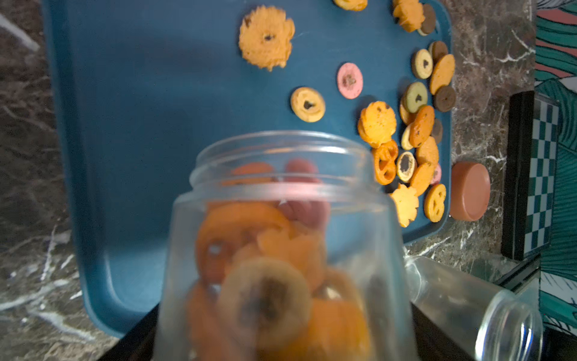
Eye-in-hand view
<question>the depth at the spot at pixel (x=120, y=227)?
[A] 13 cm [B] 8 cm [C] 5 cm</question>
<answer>[A]</answer>
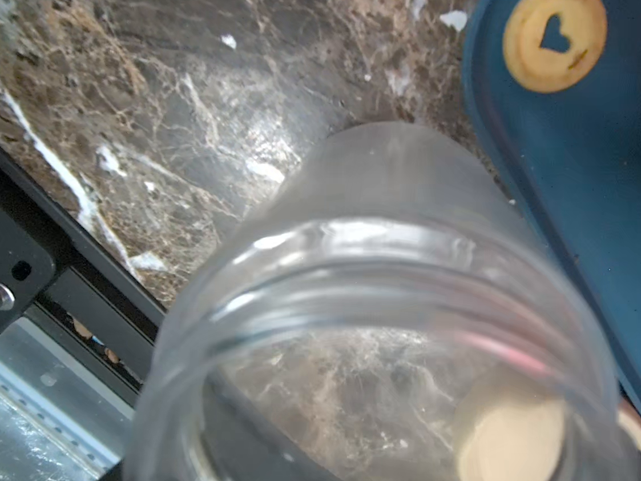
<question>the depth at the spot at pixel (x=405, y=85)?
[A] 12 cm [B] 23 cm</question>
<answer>[A]</answer>
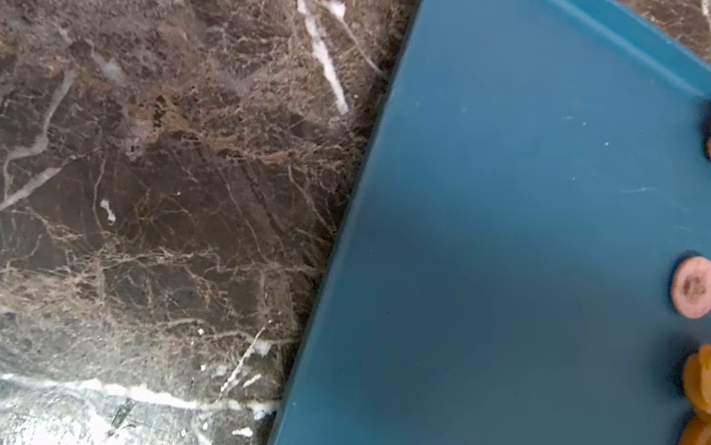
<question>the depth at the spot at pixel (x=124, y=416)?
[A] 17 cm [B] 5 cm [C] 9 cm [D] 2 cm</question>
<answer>[A]</answer>
